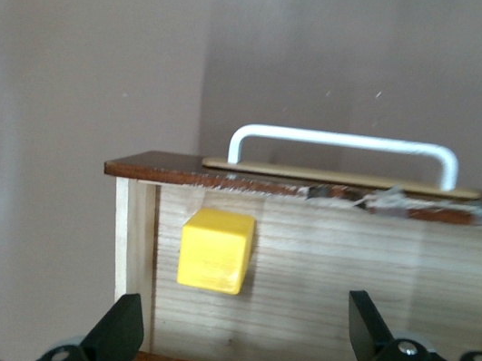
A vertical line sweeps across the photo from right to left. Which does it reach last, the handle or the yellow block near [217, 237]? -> the yellow block
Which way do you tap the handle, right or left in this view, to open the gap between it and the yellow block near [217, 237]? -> right
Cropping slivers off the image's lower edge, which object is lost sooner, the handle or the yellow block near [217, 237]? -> the yellow block
